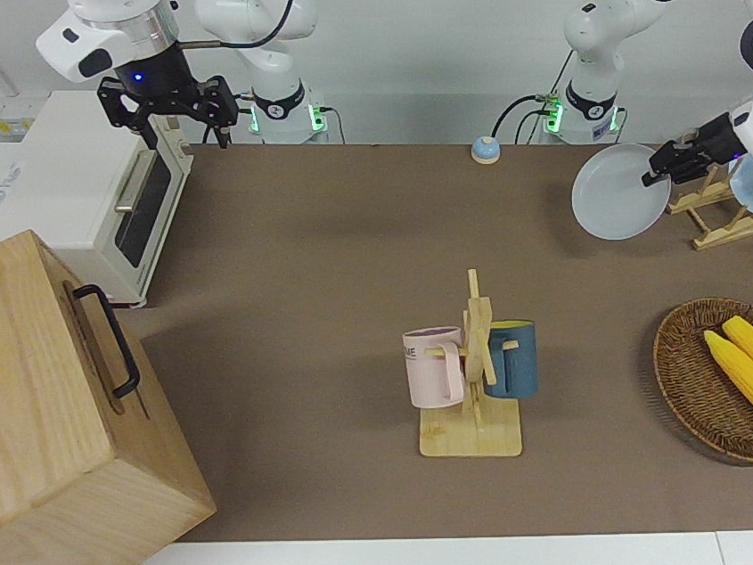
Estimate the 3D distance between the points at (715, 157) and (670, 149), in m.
0.070
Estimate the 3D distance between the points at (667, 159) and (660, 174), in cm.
4.4
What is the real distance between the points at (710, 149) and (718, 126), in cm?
3.8
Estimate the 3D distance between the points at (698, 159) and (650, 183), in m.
0.087
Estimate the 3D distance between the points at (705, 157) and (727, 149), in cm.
5.4
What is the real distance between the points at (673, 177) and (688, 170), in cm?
3.0
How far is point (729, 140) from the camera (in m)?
0.871
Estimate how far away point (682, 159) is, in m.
0.929
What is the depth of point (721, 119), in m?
0.881
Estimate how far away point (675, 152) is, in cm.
90.1
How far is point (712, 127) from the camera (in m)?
0.889
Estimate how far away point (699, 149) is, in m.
0.905
